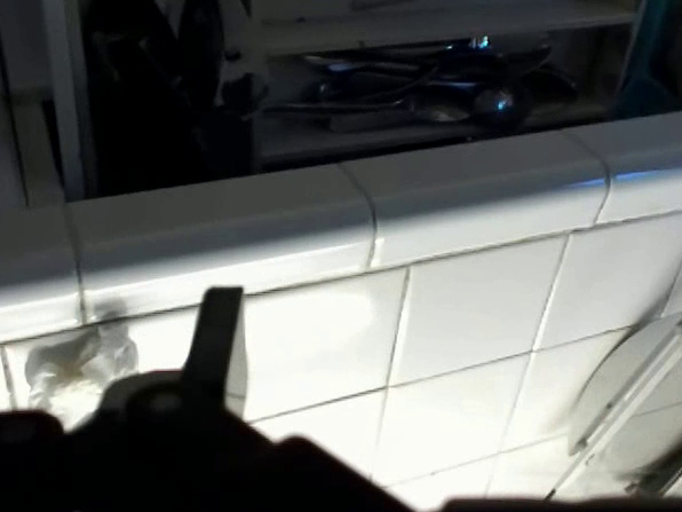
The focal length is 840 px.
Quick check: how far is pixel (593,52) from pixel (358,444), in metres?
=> 0.338
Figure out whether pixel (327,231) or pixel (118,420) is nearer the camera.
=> pixel (118,420)
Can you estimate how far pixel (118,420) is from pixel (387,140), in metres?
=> 0.498
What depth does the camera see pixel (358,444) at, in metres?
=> 0.571
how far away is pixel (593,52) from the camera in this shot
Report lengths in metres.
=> 0.632
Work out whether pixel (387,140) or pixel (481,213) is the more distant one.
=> pixel (387,140)
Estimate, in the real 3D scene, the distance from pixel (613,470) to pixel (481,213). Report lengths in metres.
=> 0.349
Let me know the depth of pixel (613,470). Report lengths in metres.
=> 0.720
